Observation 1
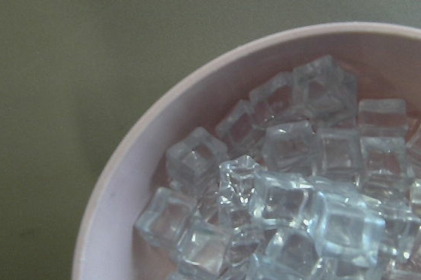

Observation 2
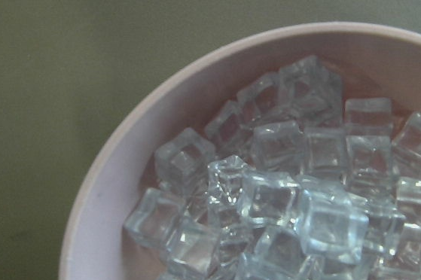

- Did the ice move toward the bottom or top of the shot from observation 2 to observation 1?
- top
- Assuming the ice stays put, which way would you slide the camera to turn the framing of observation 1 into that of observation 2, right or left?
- right
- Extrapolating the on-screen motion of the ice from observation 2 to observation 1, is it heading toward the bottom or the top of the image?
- the top
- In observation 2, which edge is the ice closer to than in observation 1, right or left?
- left
